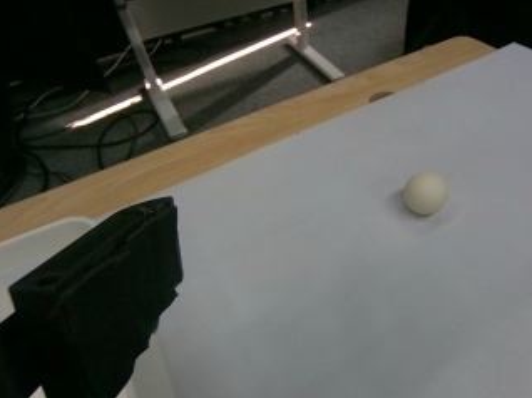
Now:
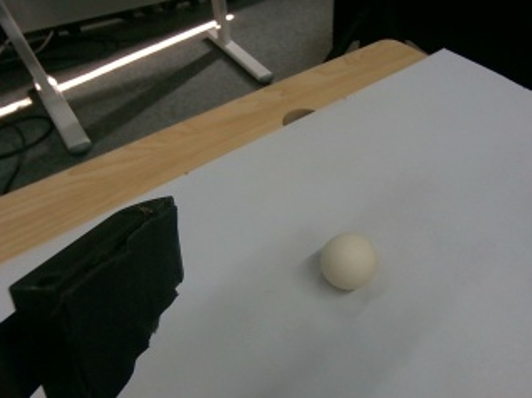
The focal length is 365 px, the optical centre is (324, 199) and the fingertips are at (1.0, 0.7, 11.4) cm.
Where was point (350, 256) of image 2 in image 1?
[426, 186]
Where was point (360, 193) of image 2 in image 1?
[433, 152]
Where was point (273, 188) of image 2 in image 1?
[363, 145]
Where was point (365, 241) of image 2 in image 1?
[439, 177]
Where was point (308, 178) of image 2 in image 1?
[391, 140]
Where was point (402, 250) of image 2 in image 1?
[468, 194]
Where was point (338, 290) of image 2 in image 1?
[417, 214]
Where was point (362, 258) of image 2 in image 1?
[436, 189]
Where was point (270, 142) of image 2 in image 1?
[360, 113]
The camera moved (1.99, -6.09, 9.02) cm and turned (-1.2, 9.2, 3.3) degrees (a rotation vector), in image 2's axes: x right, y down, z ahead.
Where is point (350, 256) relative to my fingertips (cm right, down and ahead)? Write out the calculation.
In image 1: (426, 186)
Lens distortion: small
Without the rotation = (426, 186) rotated by (1.2, -9.2, -3.3) degrees = (364, 175)
Parallax in y = 175 - 256 = -81 px
Pixels from centre = 175 - 199 = -24 px
Depth = (focal length * move down - pixels from centre * move ahead) / parallax = (365 * (-6.09) - (-24) * 9.02) / (-81) = (-2222.85 - (-216.48)) / (-81) = -2006.37 / (-81) = 24.8 cm
Right of the camera = (x - centre x) * depth / focal length = (350 - 324) * 24.8 / 365 = 1.8 cm
Down from the camera = (y - centre y) * depth / focal length = (256 - 199) * 24.8 / 365 = 3.9 cm
Offset = (right, down, depth) - fingertips = (1.8, 3.9, 24.8) - (1.0, 0.7, 11.4) = (0.8, 3.2, 13.4) cm
Between the fingers? no
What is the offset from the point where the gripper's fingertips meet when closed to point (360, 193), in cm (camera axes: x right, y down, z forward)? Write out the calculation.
In image 1: (433, 152)
Lens distortion: small
Without the rotation = (433, 152) rotated by (1.2, -9.2, -3.3) degrees = (369, 142)
Parallax in y = 142 - 193 = -51 px
Pixels from centre = 142 - 199 = -57 px
Depth = (focal length * move down - pixels from centre * move ahead) / parallax = (365 * (-6.09) - (-57) * 9.02) / (-51) = (-2222.85 - (-514.14)) / (-51) = -1708.71 / (-51) = 33.5 cm
Right of the camera = (x - centre x) * depth / focal length = (360 - 324) * 33.5 / 365 = 3.3 cm
Down from the camera = (y - centre y) * depth / focal length = (193 - 199) * 33.5 / 365 = -0.6 cm
Offset = (right, down, depth) - fingertips = (3.3, -0.6, 33.5) - (1.0, 0.7, 11.4) = (2.3, -1.3, 22.1) cm
Between the fingers? no
